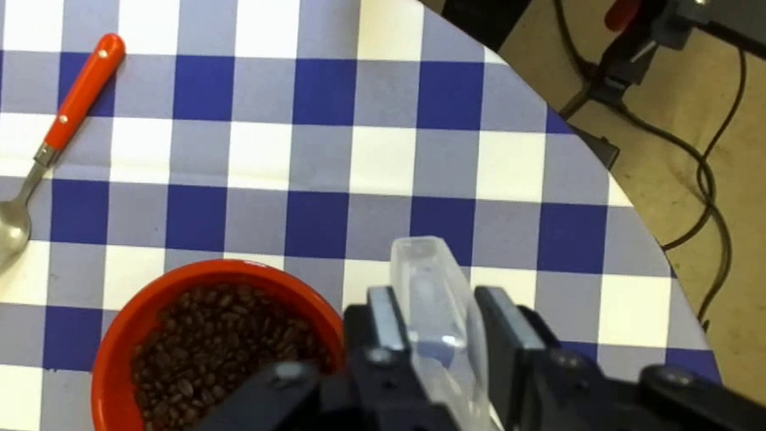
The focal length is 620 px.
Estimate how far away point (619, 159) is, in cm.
112.1
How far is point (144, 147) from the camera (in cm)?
43.2
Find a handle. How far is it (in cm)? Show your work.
Location: (109, 53)
Endpoints: (48, 147), (119, 37)
Apparent span = sqrt((119 - 48)^2 + (147 - 37)^2) = 131 px
Actual span ≈ 9.0 cm
Depth = focal length * actual span / apparent span = 620 * 9.0 / 131 = 42.6 cm
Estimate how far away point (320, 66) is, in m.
0.42
